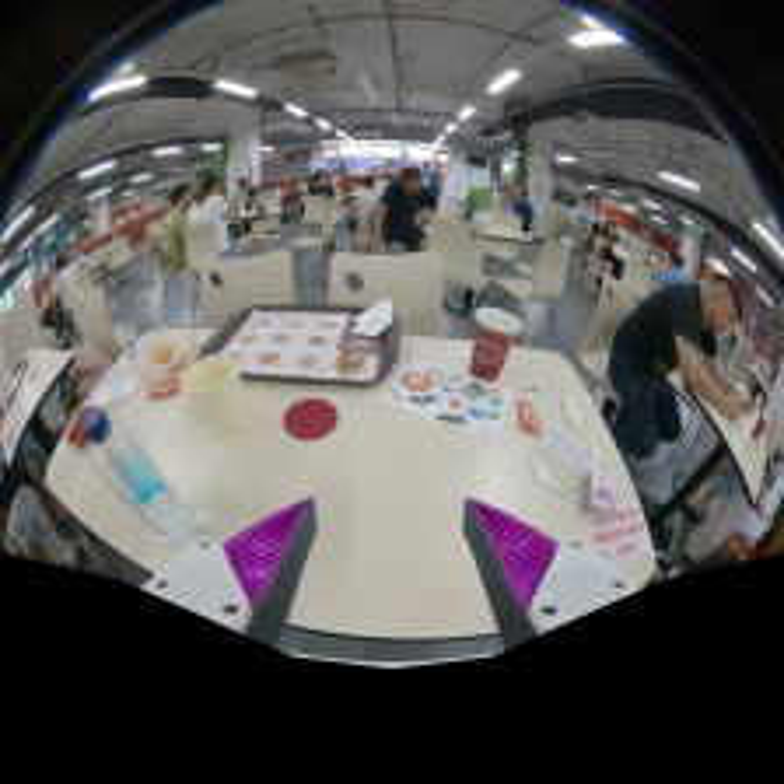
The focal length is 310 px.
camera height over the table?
about 36cm
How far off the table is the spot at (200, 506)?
about 0cm
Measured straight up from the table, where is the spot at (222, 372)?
about 7cm
